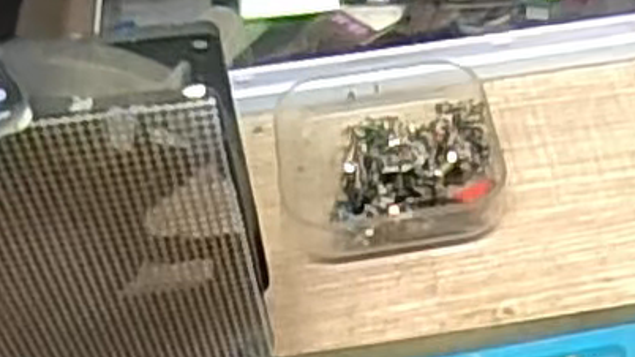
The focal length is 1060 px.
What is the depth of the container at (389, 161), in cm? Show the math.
Edges: (275, 161), (505, 161)
Actual size: about 6.6 cm
Size in the image = 505 - 275 = 230 px
Depth = focal length * actual size / size in the image = 1060 * 6.6 / 230 = 30.4 cm
